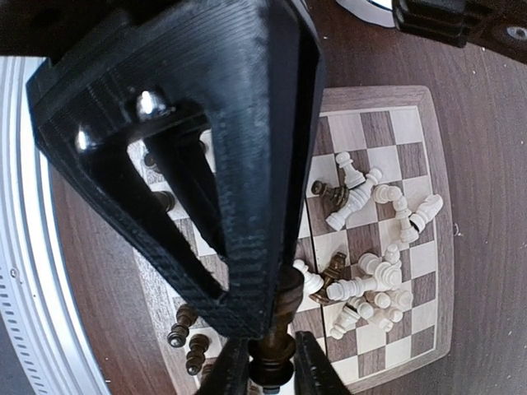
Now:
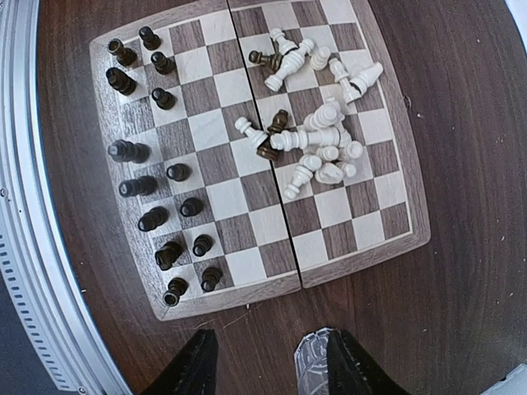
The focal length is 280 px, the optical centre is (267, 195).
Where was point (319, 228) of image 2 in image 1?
[356, 354]
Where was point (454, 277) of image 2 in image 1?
[461, 371]
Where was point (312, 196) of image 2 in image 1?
[354, 329]
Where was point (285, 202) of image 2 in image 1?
[328, 335]
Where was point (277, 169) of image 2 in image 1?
[325, 307]
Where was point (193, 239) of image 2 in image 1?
hidden
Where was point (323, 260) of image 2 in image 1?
[354, 378]
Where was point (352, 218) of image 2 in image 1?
[386, 344]
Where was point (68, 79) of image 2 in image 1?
hidden
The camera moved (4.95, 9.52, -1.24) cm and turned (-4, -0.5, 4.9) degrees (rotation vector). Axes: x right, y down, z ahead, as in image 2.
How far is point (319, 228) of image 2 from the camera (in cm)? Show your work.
Same point in image 1: (356, 354)
Lens distortion: too large to triangulate
Estimated depth: about 24.2 cm
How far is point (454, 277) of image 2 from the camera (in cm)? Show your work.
Same point in image 1: (461, 371)
Lens distortion: too large to triangulate
Estimated depth: about 29.1 cm
